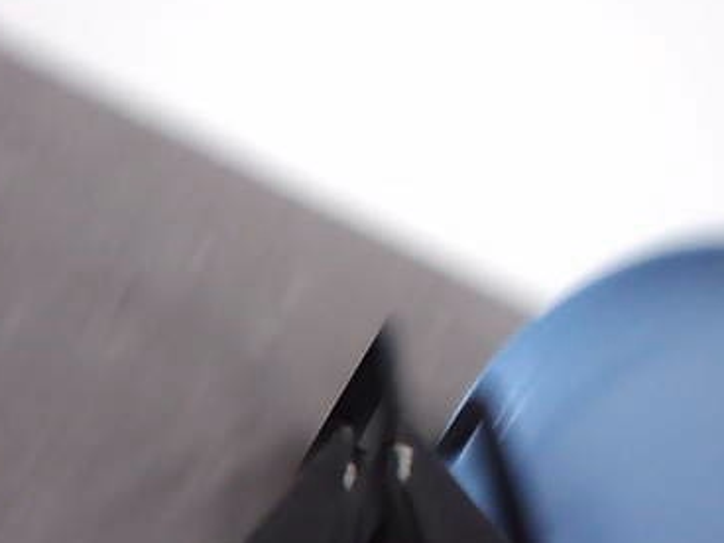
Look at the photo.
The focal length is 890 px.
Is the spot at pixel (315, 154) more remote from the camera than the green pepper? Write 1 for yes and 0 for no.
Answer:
no green pepper in view
The blue plate at (685, 457) from the spot at pixel (484, 542), distance, in millimetres? Roughly is fine.
Answer:
290mm
